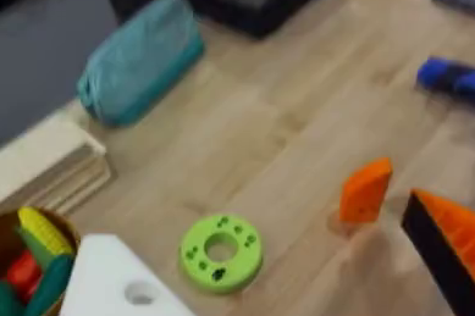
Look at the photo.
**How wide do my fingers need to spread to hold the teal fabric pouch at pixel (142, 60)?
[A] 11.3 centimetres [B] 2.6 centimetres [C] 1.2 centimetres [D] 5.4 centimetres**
[A] 11.3 centimetres

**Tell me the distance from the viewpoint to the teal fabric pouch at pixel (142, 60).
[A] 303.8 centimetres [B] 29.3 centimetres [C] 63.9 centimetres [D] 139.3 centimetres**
[C] 63.9 centimetres

